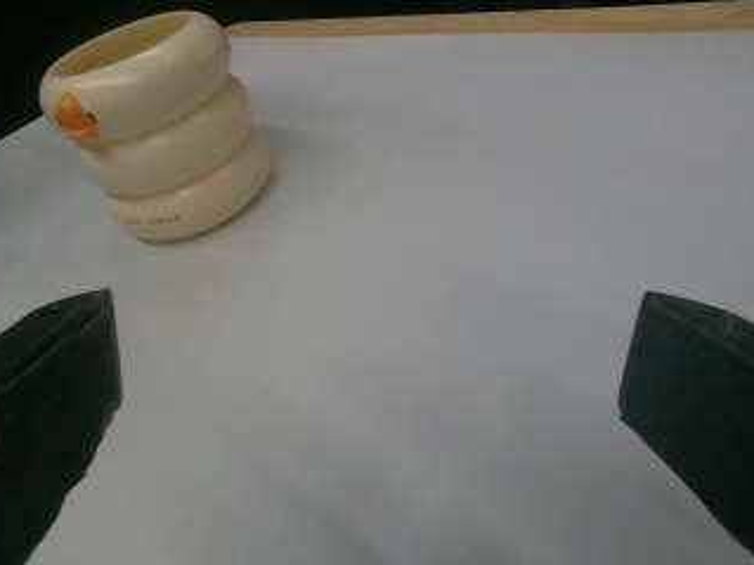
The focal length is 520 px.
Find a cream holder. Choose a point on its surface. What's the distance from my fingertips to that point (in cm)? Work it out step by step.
Where the fingertips would meet: pixel (356, 311), depth ~ 11.2 cm
Cream holder: pixel (140, 93), depth ~ 23.6 cm
Ahead = object depth - fingertip depth = 23.6 - 11.2 = 12.4 cm
Right of the fingertips ~ -8.9 cm
Down from the fingertips ~ -9.3 cm
Distance = sqrt(ahead**2 + right**2 + down**2) = sqrt(12.4**2 + (-8.9)**2 + (-9.3)**2) = 17.9 cm
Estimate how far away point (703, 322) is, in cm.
7.2
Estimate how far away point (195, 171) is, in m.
0.267
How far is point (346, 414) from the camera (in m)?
0.183
